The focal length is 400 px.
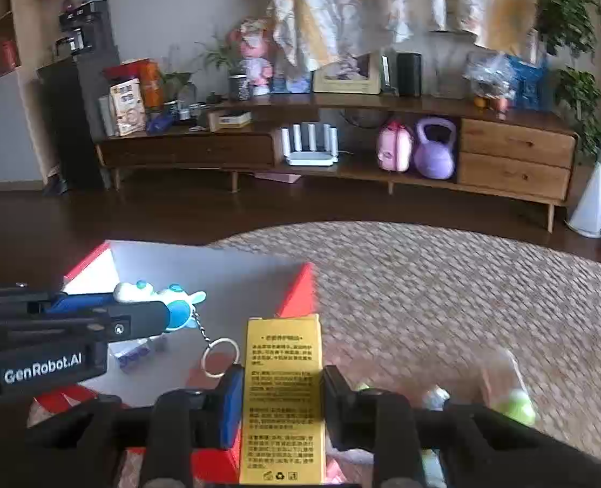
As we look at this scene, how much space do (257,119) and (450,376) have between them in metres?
1.79

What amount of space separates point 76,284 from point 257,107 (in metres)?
1.60

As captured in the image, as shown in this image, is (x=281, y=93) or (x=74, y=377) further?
(x=281, y=93)

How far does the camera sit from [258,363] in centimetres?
13.5

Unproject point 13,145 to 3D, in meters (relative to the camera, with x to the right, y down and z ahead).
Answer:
(-2.218, -0.827, 2.500)

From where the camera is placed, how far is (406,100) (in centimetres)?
173.8

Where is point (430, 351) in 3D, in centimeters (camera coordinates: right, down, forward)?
(15.0, 12.1, 43.4)

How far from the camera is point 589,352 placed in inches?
15.57

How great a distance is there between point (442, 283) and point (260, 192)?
5.429ft

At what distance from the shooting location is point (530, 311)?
0.47m

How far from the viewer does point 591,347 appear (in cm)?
40.2

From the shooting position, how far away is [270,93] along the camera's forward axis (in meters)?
2.03

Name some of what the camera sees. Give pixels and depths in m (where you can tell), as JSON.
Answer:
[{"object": "green-capped clear bottle", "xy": [512, 392]}, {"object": "yellow printed carton", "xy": [282, 397], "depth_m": 0.125}, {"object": "toy", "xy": [163, 297]}]

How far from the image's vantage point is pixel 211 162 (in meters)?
2.04

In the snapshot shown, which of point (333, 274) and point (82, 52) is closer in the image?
point (333, 274)

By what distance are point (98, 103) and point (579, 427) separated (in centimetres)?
263.4

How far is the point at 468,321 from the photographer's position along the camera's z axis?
1.546 ft

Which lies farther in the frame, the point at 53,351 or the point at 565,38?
the point at 565,38
